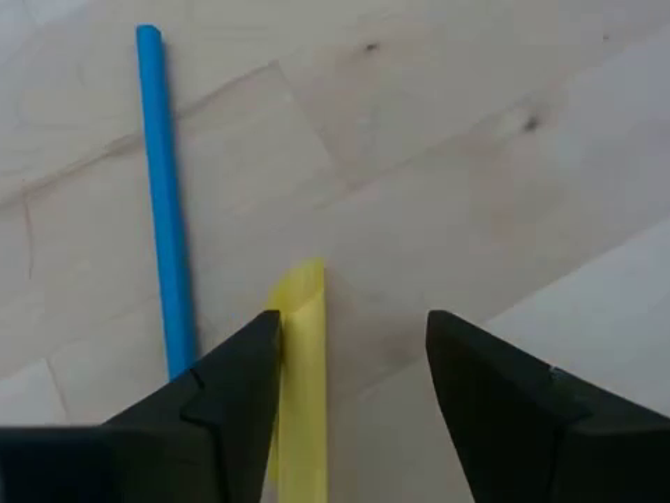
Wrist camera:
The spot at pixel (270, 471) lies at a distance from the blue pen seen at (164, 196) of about 74 millimetres.
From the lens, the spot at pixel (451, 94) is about 128 millimetres away.
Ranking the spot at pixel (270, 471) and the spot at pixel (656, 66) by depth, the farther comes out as the spot at pixel (656, 66).
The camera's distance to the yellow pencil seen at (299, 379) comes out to 108 millimetres.
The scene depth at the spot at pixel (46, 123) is 124 millimetres.
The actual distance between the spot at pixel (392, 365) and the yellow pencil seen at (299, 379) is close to 24 millimetres.
